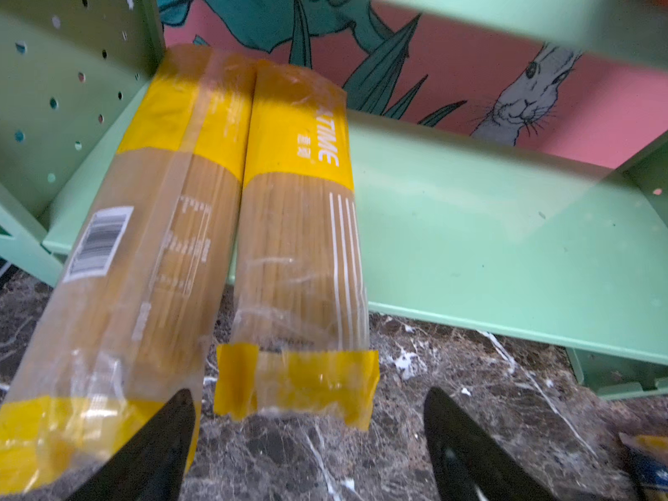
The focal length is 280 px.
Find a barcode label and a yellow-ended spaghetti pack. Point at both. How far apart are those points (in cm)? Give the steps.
Barcode label: pixel (96, 249), depth: about 13.5 cm
Yellow-ended spaghetti pack: pixel (121, 340), depth: about 11.6 cm
Gap across the image: about 4.2 cm
Depth gap = 13.5 - 11.6 = 1.9 cm
Distance = sqrt(gap across the image^2 + depth gap^2) = sqrt(4.2^2 + 1.9^2) = 4.6 cm
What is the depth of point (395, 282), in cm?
18.9
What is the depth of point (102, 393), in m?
0.106
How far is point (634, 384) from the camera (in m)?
0.259
